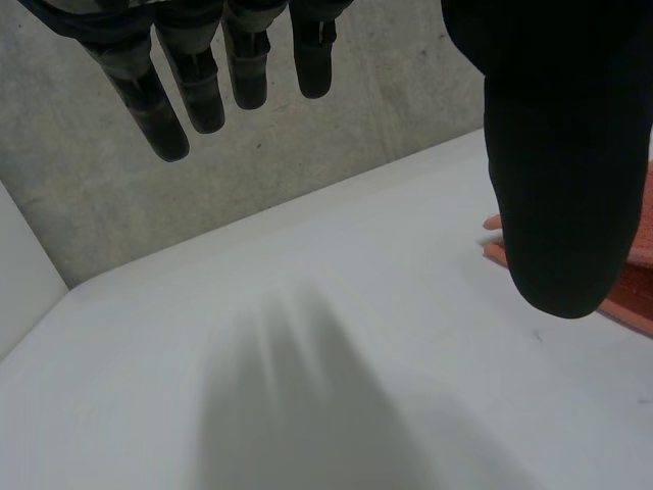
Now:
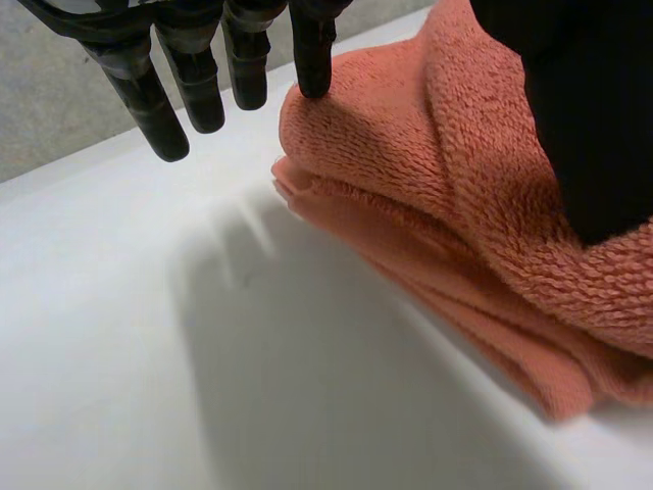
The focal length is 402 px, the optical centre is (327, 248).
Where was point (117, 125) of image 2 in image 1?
[273, 199]
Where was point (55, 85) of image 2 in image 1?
[232, 165]
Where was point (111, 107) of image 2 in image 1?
[271, 184]
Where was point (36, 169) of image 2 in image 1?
[205, 234]
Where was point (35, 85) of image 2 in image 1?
[217, 165]
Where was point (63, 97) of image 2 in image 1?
[236, 175]
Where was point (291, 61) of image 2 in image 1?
[426, 148]
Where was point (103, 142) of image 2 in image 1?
[261, 213]
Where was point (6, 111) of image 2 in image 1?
[192, 186]
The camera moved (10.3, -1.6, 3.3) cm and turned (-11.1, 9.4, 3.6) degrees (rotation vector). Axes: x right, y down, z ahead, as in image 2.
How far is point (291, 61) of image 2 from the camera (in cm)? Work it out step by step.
Match in image 1: (426, 148)
Lens distortion: small
With the camera's turn undone = (426, 148) rotated by (11.1, -9.4, -3.6) degrees = (353, 59)
Shift in x = 353 - 291 = 62 px
Pixels from centre = 353 - 327 = 26 px
Depth = (focal length · move right - pixels from centre · move ahead) / shift = (402 · 10.3 - 26 · 3.3) / 62 = (4140.6 - 85.8) / 62 = 4054.8 / 62 = 65.4 cm
